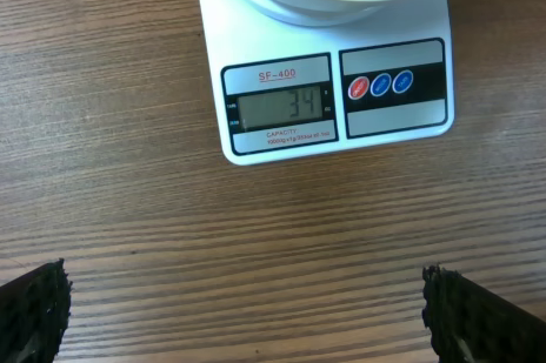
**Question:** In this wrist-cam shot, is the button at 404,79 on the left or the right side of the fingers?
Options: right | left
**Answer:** right

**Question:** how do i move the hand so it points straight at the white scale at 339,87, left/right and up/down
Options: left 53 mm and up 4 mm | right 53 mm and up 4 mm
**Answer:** right 53 mm and up 4 mm

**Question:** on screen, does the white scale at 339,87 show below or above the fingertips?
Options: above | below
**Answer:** above

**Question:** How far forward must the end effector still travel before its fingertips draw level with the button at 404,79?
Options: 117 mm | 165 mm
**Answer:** 165 mm

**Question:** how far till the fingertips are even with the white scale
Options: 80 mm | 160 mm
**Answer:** 160 mm

